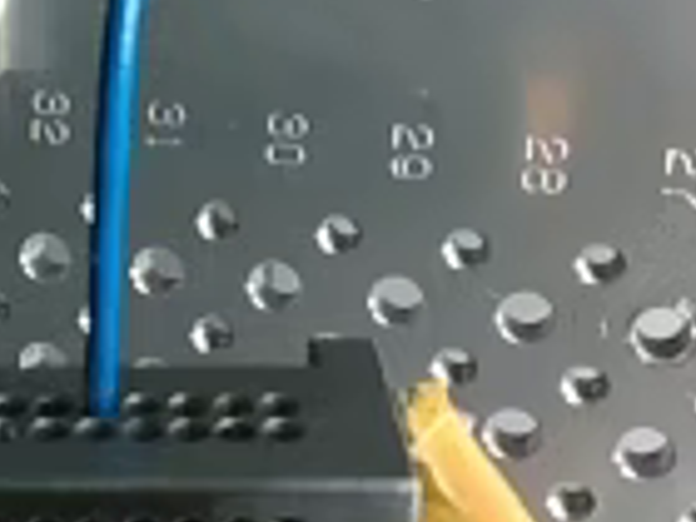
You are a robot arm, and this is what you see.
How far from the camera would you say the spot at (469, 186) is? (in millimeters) ~239mm
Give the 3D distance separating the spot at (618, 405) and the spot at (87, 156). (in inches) ~4in
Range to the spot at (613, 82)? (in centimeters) ~23cm
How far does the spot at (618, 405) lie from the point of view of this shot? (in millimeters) ~246mm
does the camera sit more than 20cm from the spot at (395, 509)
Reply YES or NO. NO
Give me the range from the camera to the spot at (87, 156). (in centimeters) ~25cm
